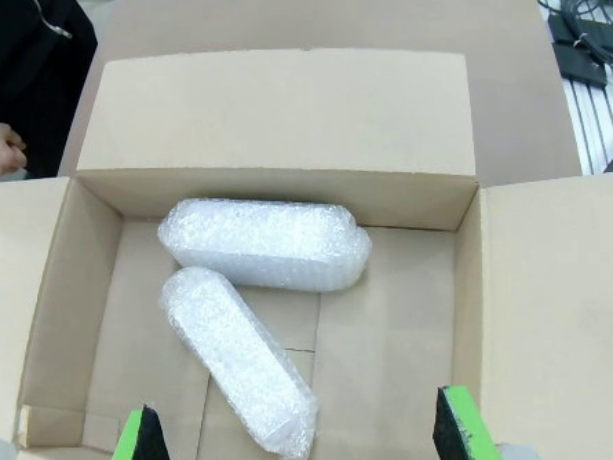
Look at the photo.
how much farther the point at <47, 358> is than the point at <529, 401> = 0.078 meters
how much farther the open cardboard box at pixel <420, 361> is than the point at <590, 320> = 0.120 meters
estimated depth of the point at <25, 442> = 0.330 meters
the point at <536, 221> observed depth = 0.346 meters
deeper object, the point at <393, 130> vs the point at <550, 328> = the point at <393, 130>
